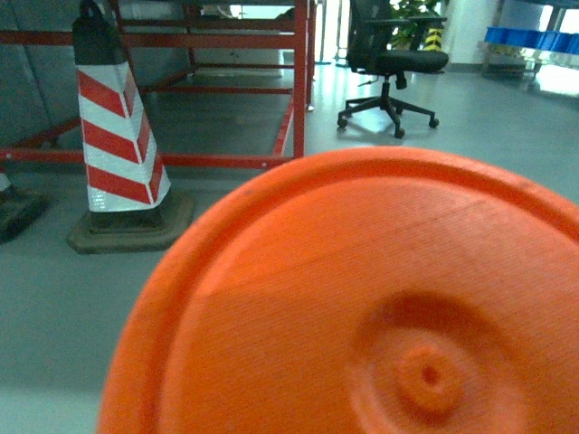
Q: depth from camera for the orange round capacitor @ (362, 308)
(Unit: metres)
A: 0.085 m.
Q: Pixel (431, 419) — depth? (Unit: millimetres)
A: It's about 76 mm away.
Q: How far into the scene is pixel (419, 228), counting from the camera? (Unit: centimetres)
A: Approximately 9.7 cm.
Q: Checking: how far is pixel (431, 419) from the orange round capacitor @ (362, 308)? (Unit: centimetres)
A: I get 2.7 cm.
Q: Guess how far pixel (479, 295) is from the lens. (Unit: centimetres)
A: Estimated at 8.7 cm.
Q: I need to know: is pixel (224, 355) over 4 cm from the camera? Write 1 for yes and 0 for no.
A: 1
